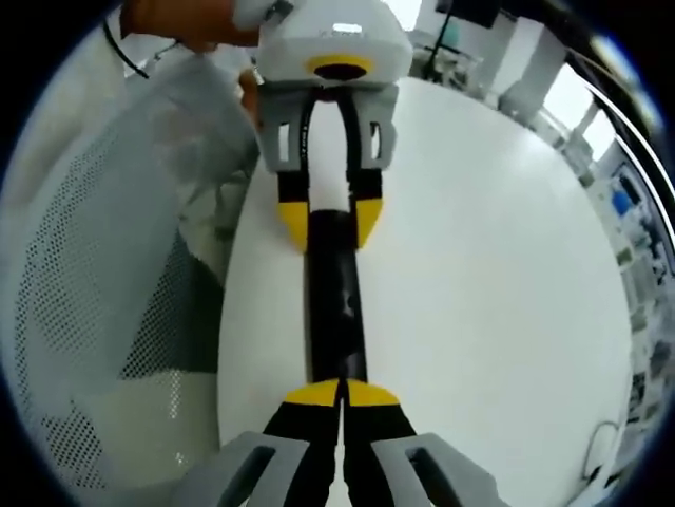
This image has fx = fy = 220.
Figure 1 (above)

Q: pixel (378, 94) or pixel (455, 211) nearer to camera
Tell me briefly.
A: Pixel (378, 94), I think.
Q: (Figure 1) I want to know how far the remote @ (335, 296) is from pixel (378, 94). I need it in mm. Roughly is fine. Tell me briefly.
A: I'd say 147 millimetres.
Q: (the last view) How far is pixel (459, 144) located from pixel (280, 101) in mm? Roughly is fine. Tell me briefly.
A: That's roughly 334 millimetres.
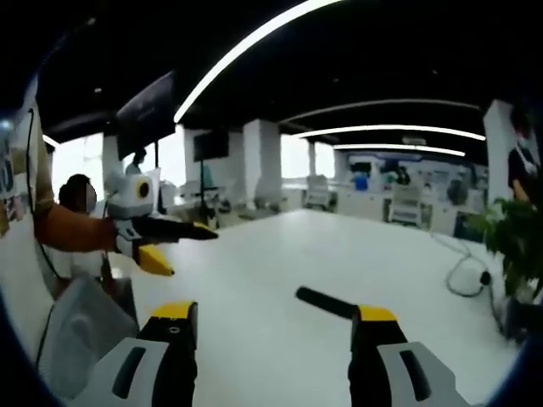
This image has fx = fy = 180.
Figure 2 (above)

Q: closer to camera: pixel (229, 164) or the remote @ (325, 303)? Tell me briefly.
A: The remote @ (325, 303) is the nearer one.
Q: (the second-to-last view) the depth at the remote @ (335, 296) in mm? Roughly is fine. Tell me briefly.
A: The camera is 159 millimetres from the remote @ (335, 296).
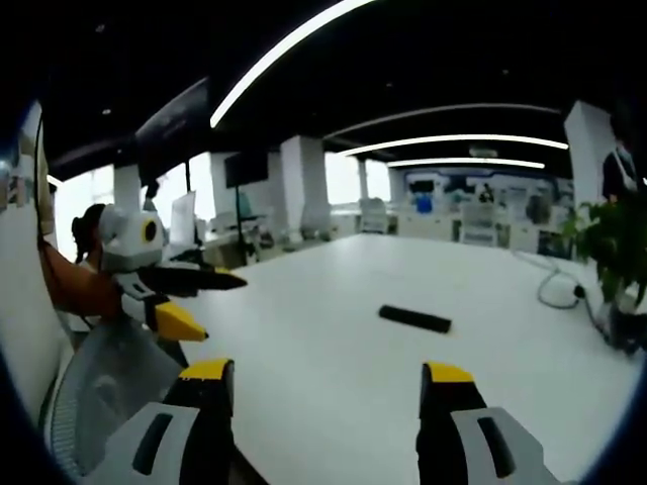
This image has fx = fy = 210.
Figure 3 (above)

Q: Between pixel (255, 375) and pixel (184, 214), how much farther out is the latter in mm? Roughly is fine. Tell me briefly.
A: Looks like 524 millimetres.
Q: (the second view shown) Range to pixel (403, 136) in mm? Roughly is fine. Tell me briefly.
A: Looks like 3360 millimetres.
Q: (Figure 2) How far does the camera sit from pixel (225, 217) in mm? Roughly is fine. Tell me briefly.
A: I'd estimate 2478 millimetres.
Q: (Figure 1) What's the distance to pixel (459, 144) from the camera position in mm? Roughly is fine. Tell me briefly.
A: 304 millimetres, roughly.
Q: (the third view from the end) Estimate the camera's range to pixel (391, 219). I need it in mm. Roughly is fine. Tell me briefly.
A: Depth: 211 millimetres.
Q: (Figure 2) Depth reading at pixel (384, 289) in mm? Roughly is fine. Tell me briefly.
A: Pixel (384, 289) sits about 369 millimetres away.
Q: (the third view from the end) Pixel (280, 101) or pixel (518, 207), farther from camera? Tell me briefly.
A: Pixel (518, 207), it's more distant.
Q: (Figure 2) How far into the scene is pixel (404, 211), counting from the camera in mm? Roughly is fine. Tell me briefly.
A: I'd estimate 2114 millimetres.
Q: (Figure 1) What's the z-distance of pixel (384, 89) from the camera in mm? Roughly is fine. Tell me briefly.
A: Roughly 113 millimetres from the viewpoint.
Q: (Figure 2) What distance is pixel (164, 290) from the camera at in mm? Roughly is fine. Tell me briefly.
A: 383 millimetres, roughly.
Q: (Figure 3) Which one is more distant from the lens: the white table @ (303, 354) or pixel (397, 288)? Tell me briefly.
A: Pixel (397, 288), it's more distant.
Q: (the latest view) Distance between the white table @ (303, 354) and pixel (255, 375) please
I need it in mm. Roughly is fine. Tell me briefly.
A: Close to 87 millimetres.
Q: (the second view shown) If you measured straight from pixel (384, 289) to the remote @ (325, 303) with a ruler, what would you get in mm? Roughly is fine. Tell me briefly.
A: About 174 millimetres apart.
